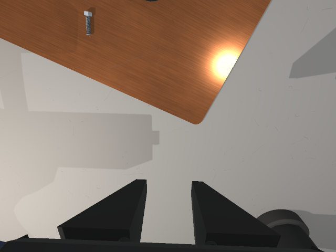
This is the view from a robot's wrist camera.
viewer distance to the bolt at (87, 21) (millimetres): 196
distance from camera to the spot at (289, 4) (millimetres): 190
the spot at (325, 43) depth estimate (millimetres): 203
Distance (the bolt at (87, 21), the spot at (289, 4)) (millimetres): 227
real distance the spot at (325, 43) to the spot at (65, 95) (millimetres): 335
